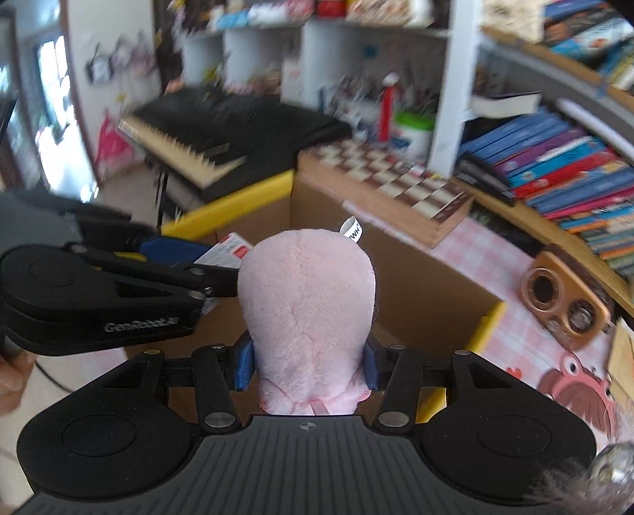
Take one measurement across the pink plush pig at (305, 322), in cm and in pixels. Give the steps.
True size ≈ 5.1 cm
Edges: (246, 322), (371, 322)
Size in the image = 371 - 246 = 125 px
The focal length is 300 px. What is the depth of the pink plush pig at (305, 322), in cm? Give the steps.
Distance = focal length * true size / size in the image = 300 * 5.1 / 125 = 12.2 cm
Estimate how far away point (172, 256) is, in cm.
17.5
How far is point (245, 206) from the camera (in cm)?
27.5
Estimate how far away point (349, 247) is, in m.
0.13
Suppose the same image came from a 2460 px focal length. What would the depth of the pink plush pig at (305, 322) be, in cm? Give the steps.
Distance = focal length * true size / size in the image = 2460 * 5.1 / 125 = 100.4 cm
